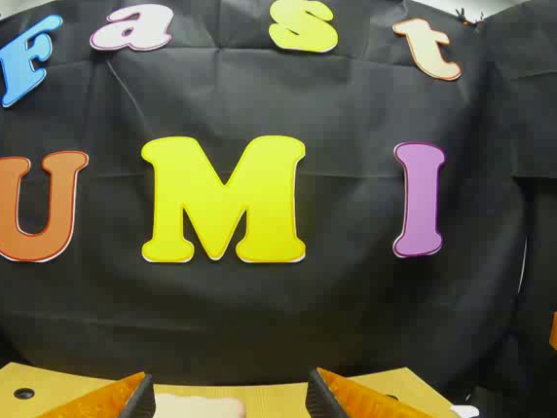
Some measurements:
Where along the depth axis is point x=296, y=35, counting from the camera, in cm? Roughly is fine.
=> 67
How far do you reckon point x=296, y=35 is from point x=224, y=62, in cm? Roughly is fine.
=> 20
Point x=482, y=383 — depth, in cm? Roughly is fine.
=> 69
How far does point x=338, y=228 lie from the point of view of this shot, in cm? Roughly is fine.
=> 68
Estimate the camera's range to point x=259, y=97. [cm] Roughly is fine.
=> 66
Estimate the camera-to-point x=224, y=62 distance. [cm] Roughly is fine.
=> 64
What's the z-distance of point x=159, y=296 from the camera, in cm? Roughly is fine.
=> 61
